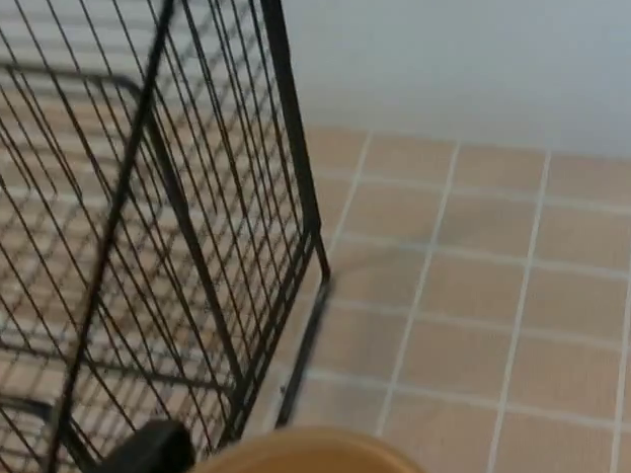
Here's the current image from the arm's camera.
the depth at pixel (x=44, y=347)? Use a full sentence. In camera coordinates, pixel (x=44, y=347) has a depth of 43.4 centimeters.
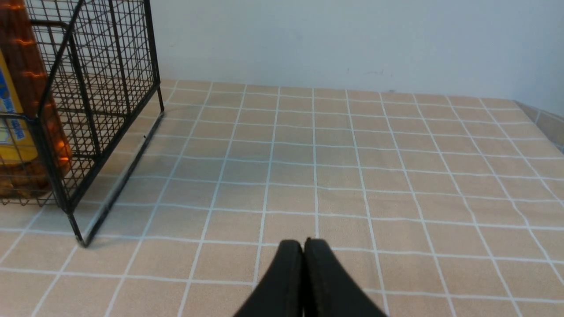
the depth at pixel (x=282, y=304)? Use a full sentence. In camera coordinates, pixel (x=282, y=304) has a depth of 8.0 centimeters.
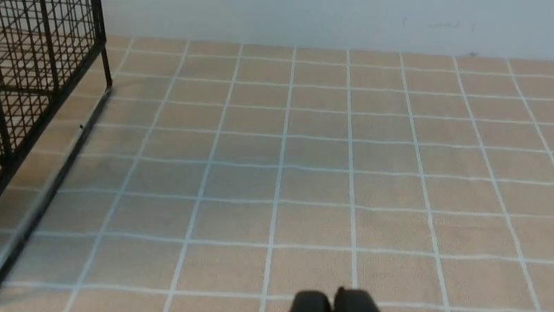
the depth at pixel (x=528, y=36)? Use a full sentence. In camera coordinates, pixel (x=528, y=36) has a depth of 58.0 centimeters.
